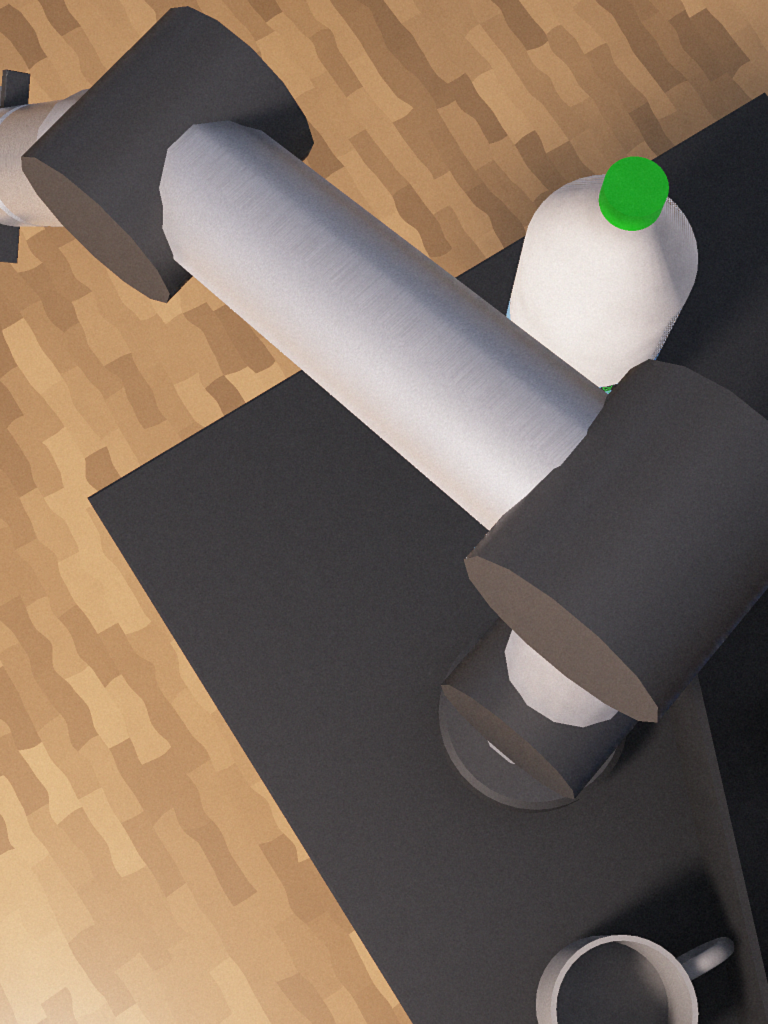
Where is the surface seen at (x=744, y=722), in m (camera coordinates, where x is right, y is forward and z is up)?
(0.218, 1.015, -0.128)

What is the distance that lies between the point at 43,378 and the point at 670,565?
1.275 meters

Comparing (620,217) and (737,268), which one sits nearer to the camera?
(620,217)

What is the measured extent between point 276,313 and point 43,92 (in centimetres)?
126.1

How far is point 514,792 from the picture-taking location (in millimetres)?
971

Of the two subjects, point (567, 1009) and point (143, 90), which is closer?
point (143, 90)

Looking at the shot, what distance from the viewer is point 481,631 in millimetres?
1030

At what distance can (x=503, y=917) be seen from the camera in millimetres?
987

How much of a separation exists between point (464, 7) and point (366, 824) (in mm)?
1122

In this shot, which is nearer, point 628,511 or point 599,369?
point 628,511

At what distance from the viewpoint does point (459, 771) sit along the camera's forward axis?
38.48 inches

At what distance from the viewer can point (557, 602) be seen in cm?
53.3

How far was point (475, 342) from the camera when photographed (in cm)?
59.9

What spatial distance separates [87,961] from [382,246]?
111.6cm

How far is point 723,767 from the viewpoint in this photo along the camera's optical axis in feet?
3.308

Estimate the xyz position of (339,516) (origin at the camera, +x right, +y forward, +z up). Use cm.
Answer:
(-2.8, 104.6, -0.3)

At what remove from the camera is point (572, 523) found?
1.788ft
